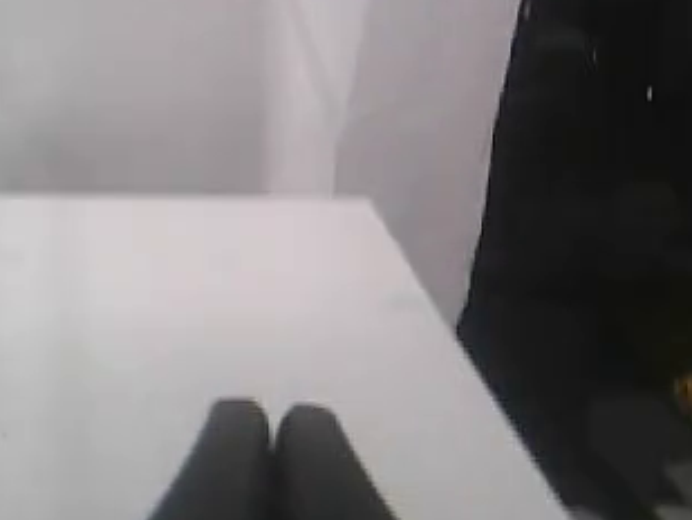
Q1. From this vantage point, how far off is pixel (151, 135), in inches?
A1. 32.5 inches

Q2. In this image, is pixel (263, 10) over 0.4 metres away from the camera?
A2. yes

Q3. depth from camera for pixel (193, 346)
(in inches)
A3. 24.7 inches

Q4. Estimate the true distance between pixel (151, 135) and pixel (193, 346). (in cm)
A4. 25.2 centimetres

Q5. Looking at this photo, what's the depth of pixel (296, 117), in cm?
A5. 84.7 centimetres

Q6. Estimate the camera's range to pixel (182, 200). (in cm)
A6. 80.8 centimetres

